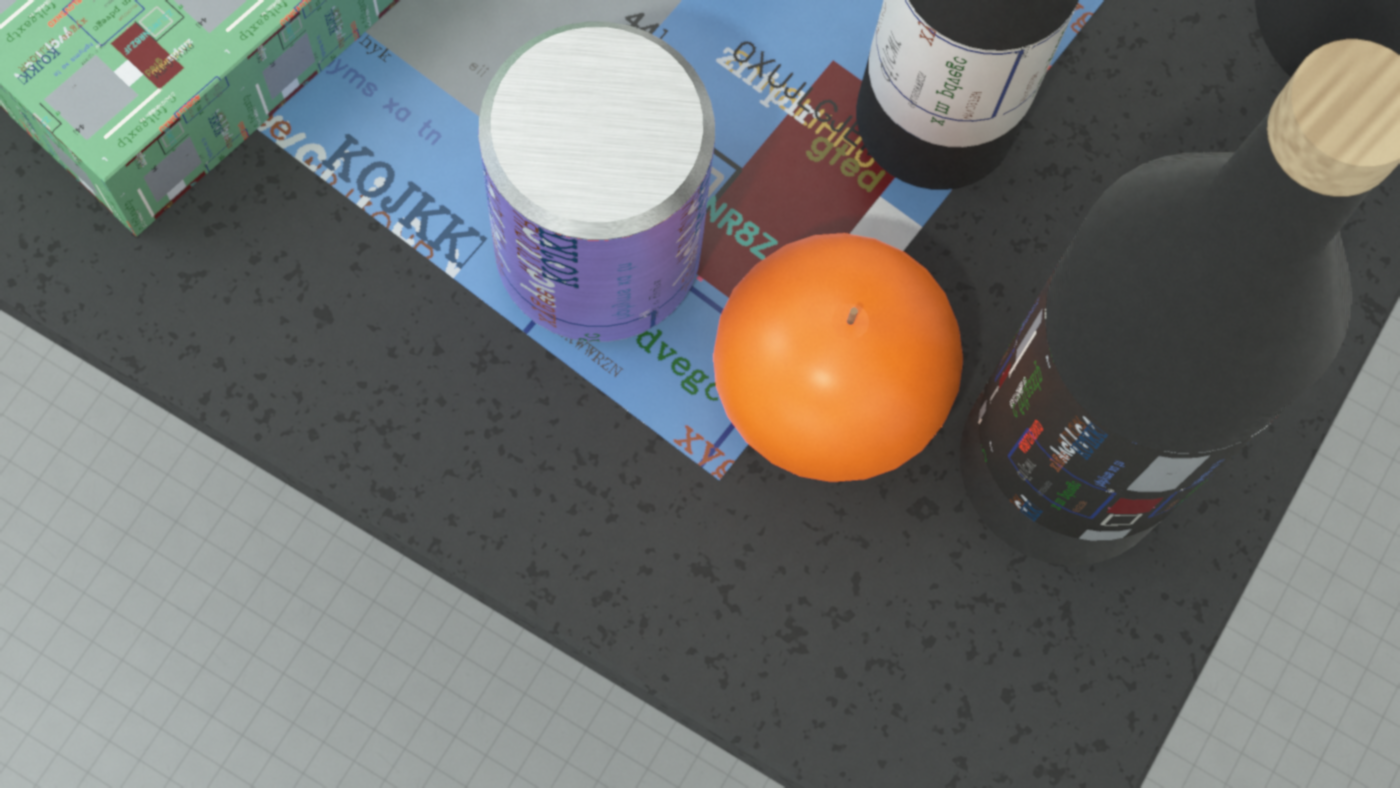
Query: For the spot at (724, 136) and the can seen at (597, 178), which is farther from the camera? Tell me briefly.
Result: the spot at (724, 136)
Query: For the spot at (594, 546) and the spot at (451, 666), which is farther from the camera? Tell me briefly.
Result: the spot at (451, 666)
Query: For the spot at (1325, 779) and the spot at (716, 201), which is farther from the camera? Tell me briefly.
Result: the spot at (1325, 779)
